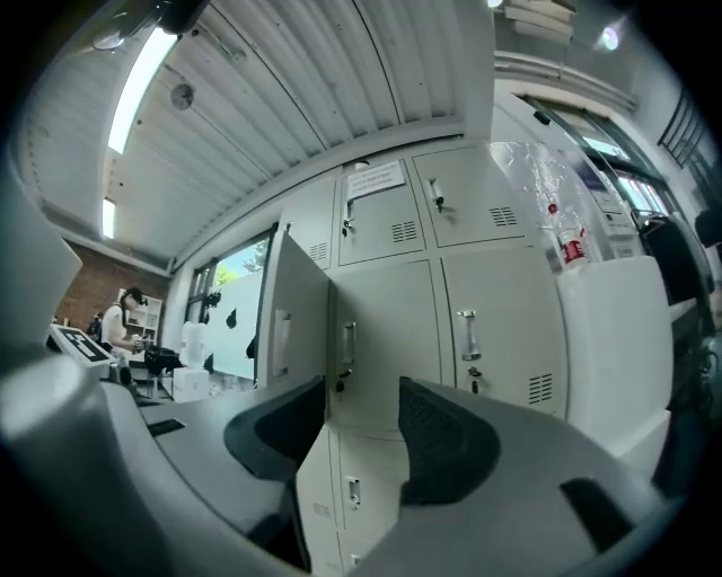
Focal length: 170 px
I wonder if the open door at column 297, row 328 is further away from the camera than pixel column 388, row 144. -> no
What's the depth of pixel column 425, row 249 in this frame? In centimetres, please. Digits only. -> 43.5
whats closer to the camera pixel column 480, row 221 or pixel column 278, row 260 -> pixel column 278, row 260
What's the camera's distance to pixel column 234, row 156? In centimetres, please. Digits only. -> 120.0
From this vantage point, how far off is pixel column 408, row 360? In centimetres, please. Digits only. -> 37.5
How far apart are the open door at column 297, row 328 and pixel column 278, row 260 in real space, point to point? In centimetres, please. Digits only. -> 13.5
